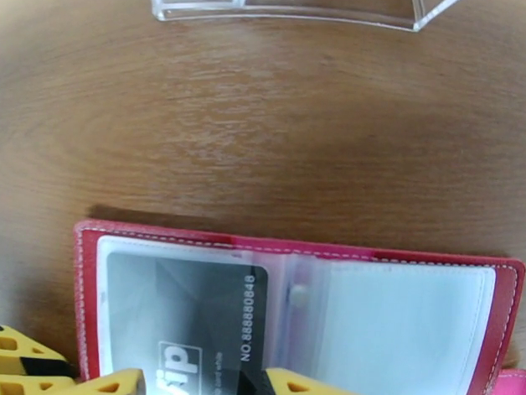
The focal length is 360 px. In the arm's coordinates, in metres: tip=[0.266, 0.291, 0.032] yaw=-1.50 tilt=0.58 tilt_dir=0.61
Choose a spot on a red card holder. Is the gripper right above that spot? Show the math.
Red card holder: pixel (505, 288)
Going straight down, the gripper lands at: (239, 349)
Error right in the picture ~ 0.093 m
Error up in the picture ~ 0.019 m
Picture right, in the arm's axes = (cos(yaw), sin(yaw)) = (cos(-1.50), sin(-1.50)) = (0.071, -0.997)
Picture up, in the arm's axes = (-sin(yaw), cos(yaw)) = (0.997, 0.071)
Move = error right * picture right + error up * picture up = 0.093 * (0.071, -0.997) + 0.019 * (0.997, 0.071) = (0.026, -0.091) m
Target = tip + move = (0.266, 0.291) + (0.026, -0.091) = (0.292, 0.200) m
Length of the move = sqrt(0.026**2 + (-0.091)**2) = 0.095 m
Lined up (within 0.02 m)? 0.095 >= 0.02, so no
